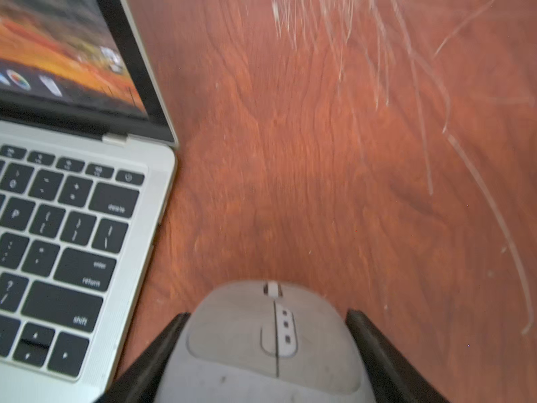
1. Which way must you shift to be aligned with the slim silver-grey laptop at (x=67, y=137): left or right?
left
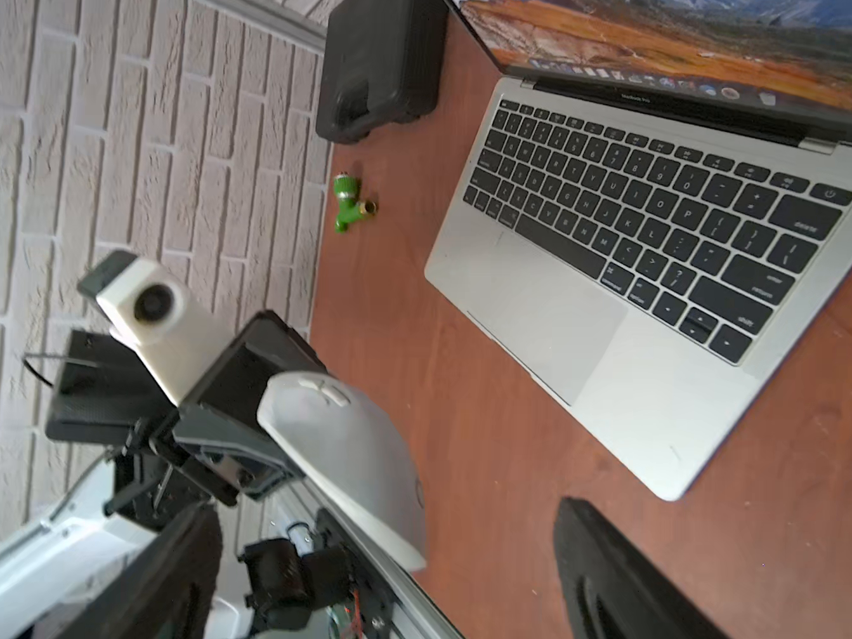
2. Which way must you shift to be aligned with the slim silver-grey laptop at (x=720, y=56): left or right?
right
